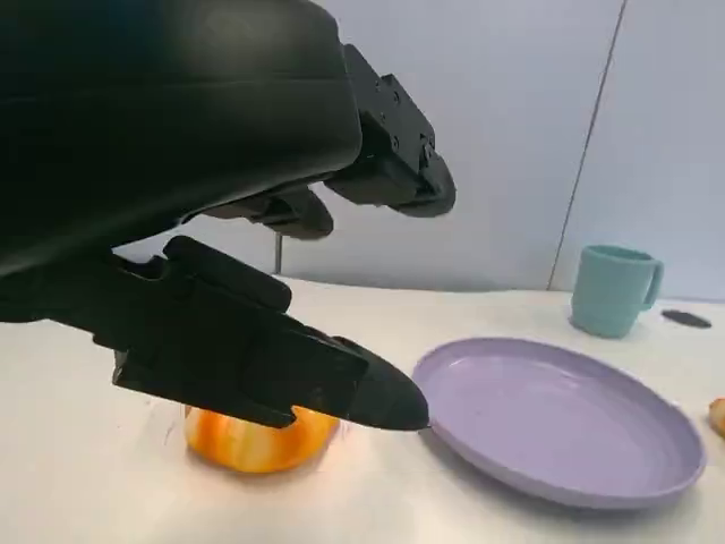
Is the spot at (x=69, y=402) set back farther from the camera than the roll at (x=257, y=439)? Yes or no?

Yes.

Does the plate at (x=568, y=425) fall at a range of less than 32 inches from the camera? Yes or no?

Yes.

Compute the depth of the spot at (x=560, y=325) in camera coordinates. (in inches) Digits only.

22.1

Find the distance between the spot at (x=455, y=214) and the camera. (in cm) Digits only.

62.3

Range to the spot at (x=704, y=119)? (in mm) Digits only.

586

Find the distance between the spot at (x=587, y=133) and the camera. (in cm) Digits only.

58.7

